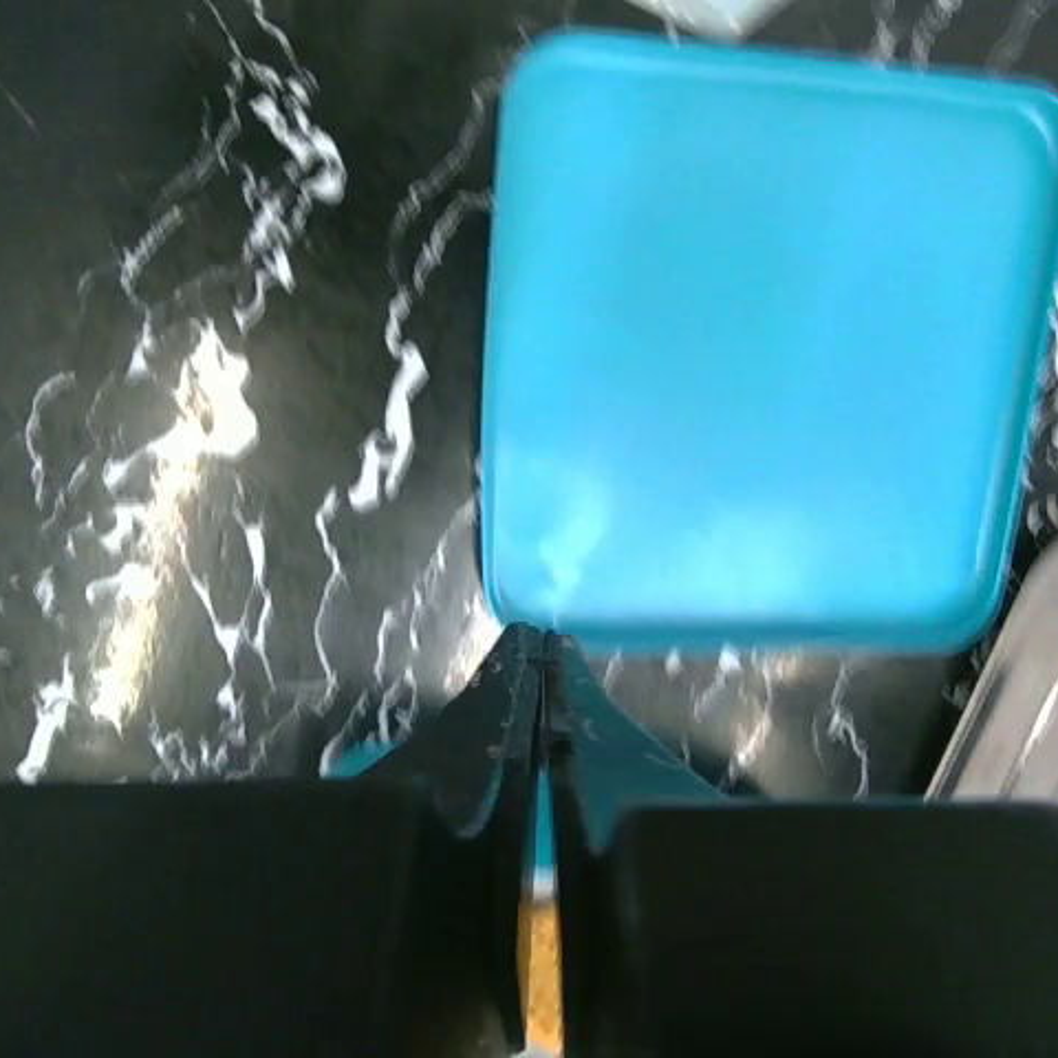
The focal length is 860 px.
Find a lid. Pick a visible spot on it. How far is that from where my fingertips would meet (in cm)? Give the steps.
Where the fingertips would meet: pixel (545, 648), depth: about 14.9 cm
Lid: pixel (776, 263), depth: about 27.3 cm
Forward = object depth - fingertip depth = 27.3 - 14.9 = 12.4 cm
Right of the fingertips: about 7.2 cm
Down from the fingertips: about -10.7 cm
Distance = sqrt(forward^2 + right^2 + down^2) = sqrt(12.4^2 + 7.2^2 + (-10.7)^2) = 17.9 cm
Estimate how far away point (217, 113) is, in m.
0.24
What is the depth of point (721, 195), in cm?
26.6
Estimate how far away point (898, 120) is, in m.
0.27
